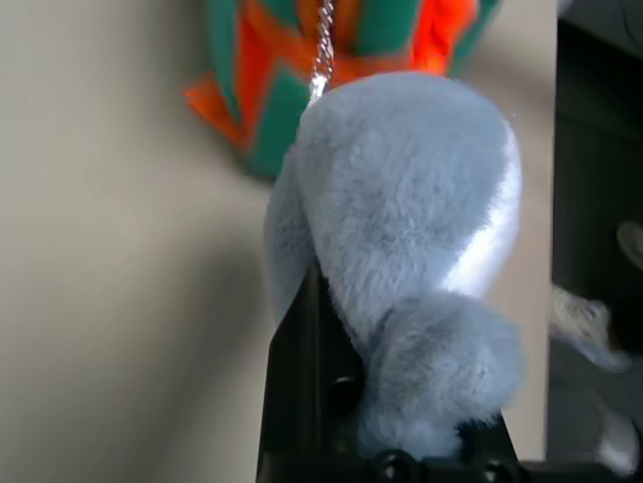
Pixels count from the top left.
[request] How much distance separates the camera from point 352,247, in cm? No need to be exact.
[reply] 9 cm
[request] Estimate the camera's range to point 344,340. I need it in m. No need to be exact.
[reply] 0.09 m
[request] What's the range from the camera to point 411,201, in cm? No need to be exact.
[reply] 9 cm
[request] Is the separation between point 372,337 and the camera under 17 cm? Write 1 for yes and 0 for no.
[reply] 1
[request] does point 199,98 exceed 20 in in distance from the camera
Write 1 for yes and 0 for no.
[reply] 0
